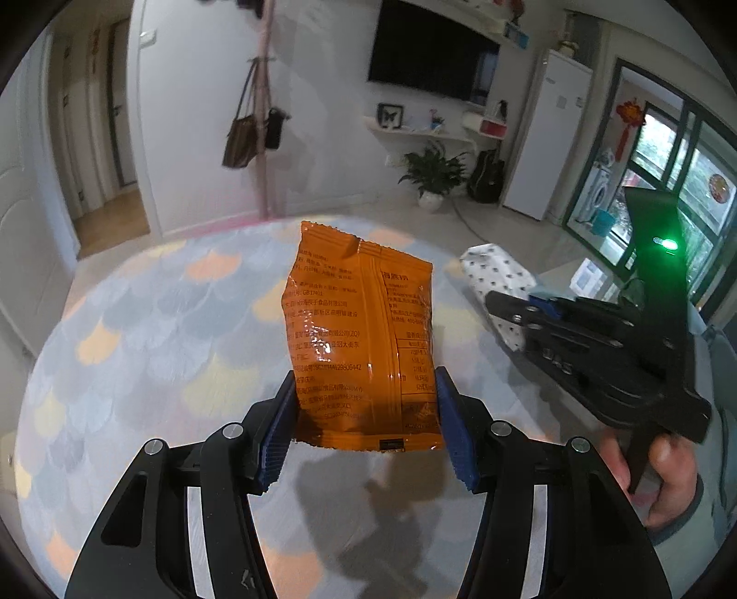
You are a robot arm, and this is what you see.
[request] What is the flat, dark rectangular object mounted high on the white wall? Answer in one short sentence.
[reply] It is a television.
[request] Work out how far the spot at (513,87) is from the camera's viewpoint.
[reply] 1.71 meters.
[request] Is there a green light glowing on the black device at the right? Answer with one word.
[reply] Yes
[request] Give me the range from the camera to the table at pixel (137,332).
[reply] 0.19 meters.
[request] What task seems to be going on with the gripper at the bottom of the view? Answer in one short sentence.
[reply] The gripper is holding up a packet above a table.
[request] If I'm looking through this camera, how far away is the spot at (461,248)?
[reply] 1.75 meters.
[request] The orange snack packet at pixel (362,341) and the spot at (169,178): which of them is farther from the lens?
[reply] The spot at (169,178).
